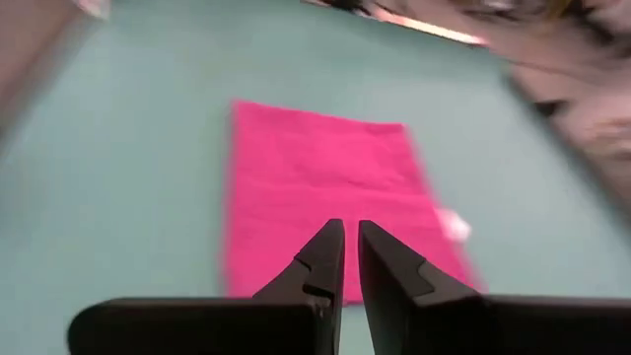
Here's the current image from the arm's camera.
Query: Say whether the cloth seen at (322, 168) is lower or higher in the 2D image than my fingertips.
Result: higher
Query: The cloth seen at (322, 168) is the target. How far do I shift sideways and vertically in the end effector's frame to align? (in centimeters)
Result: 0.7 centimeters to the left, then 5.6 centimeters down
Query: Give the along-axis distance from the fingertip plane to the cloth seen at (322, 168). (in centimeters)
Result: about 23.5 centimeters
